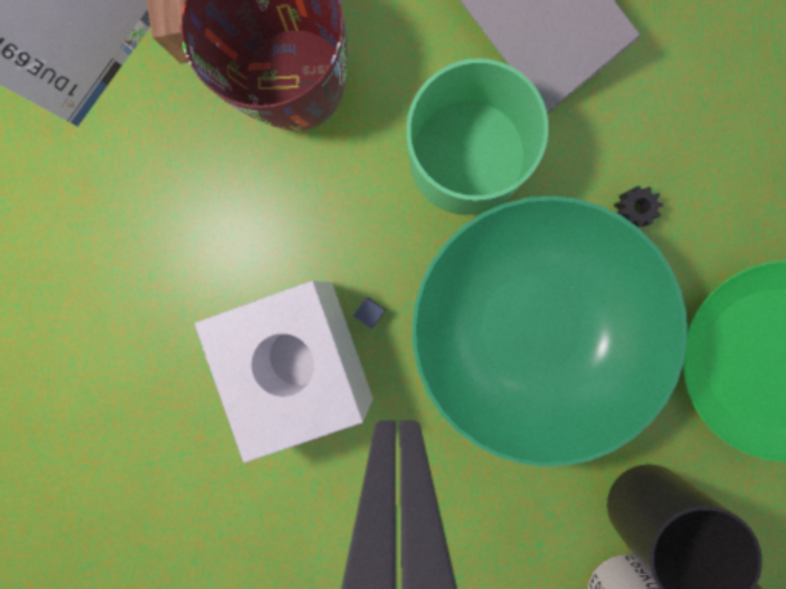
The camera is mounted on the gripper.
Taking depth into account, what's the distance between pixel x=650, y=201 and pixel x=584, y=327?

11.0 cm

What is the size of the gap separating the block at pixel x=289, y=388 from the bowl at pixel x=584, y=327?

4.7 cm

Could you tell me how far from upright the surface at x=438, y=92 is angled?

0°

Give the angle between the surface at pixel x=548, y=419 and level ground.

46°

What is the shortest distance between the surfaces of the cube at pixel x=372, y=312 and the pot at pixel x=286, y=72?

14.4 cm

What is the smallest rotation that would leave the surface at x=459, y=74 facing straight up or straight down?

90°

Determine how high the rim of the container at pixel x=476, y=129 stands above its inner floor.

7.2 cm

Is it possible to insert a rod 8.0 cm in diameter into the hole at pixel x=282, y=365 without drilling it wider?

Nope

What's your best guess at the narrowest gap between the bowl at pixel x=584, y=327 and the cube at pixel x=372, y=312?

3.8 cm

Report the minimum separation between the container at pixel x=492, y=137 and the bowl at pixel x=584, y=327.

0.4 cm

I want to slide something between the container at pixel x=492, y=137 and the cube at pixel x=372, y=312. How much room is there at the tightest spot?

9.5 cm

